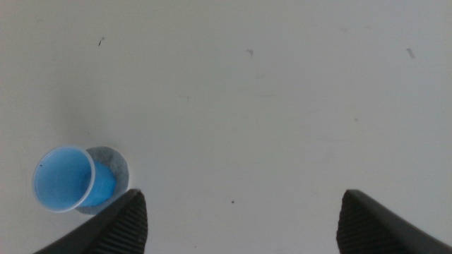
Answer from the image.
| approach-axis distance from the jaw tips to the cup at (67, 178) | 24 cm |
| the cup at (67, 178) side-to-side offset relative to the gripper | left 20 cm |
